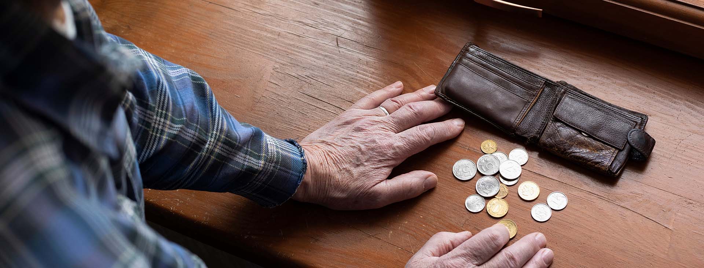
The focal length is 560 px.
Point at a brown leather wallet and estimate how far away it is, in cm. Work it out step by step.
Position in the image: (545, 112)
Opposite edges: (448, 70), (648, 155)
Apparent span = sqrt((648 - 448)^2 + (155 - 70)^2) = 217 px
Real span: about 22.0 cm
Distance from the camera = focal length * real span / apparent span = 560 * 22.0 / 217 = 56.8 cm
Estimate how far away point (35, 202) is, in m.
0.293
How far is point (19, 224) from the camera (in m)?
0.289
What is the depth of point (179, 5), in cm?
74.9
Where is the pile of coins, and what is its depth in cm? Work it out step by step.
Position in the image: (501, 184)
Opposite edges: (459, 160), (559, 209)
Apparent span = sqrt((559 - 459)^2 + (209 - 160)^2) = 111 px
Real span: about 11.0 cm
Distance from the camera = focal length * real span / apparent span = 560 * 11.0 / 111 = 55.5 cm
